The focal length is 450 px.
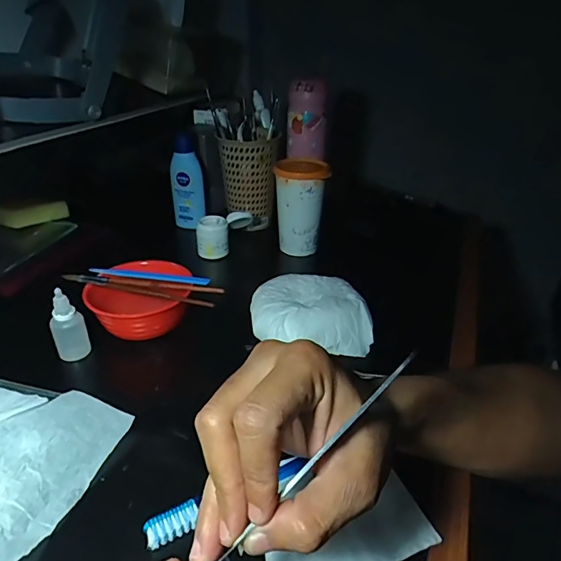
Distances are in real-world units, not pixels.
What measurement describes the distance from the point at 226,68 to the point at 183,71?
0.45 m

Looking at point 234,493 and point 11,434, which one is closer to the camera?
point 234,493

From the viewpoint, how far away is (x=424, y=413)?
27.4 centimetres

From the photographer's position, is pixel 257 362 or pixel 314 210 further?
pixel 314 210

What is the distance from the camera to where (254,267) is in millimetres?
716

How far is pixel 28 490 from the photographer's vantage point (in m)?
0.31

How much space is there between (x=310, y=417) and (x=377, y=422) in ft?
0.12

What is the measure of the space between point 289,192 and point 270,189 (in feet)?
0.33

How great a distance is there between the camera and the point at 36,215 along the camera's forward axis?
696mm

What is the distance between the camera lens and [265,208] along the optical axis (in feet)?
2.31

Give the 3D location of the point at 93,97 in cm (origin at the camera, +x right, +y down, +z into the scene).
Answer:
(-23.0, -22.5, 54.9)

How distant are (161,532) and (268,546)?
0.13 metres

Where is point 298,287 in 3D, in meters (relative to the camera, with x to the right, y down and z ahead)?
(0.021, 0.007, 0.507)

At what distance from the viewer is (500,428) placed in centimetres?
30.4

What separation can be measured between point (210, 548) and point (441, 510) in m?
0.18

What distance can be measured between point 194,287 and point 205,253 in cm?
16.8

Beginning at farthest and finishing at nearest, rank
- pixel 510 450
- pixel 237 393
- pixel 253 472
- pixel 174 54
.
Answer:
pixel 174 54, pixel 510 450, pixel 237 393, pixel 253 472

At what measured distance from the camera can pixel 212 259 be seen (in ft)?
2.06

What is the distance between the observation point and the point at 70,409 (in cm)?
35.9

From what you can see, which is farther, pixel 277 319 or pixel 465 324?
pixel 465 324

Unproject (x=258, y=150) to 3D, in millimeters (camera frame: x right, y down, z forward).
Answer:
(-32, -188, 648)

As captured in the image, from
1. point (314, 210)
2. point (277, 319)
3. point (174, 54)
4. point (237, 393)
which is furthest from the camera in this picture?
point (174, 54)

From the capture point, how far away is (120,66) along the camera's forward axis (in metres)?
0.74
